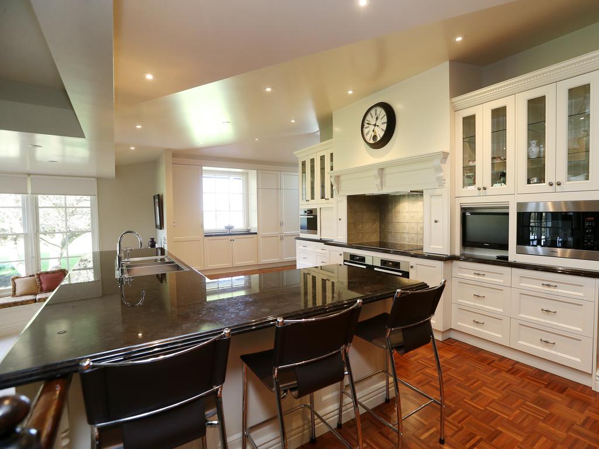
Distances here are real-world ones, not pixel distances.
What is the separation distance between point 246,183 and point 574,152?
20.6 ft

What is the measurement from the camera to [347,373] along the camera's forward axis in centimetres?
143

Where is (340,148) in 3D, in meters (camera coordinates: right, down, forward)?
(0.57, -1.06, 4.18)

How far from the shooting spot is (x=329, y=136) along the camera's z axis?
480cm

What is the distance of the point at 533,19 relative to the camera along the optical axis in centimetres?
228

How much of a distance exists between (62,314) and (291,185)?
655cm

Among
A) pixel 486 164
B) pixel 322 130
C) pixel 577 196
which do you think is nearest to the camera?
pixel 577 196

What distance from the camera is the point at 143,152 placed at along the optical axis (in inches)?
224

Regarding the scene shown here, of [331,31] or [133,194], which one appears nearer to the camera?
[331,31]

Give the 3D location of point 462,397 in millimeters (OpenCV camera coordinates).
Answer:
(1139, 1213, 2096)

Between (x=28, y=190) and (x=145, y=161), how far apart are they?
210cm

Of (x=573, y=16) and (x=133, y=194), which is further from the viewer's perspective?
(x=133, y=194)

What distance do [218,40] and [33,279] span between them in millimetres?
4889

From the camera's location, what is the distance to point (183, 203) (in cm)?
628

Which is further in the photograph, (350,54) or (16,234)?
(16,234)

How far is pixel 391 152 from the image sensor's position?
11.3ft

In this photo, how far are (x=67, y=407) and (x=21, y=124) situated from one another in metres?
2.68

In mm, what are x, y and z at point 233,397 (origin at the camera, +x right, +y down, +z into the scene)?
(-323, 842, 1460)

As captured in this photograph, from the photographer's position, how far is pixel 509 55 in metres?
2.87

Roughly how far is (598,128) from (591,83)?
13.4 inches

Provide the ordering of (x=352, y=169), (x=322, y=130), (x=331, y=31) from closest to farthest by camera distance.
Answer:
(x=331, y=31), (x=352, y=169), (x=322, y=130)

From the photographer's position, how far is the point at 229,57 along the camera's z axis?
191 centimetres

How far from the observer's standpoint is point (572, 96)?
2.26 m
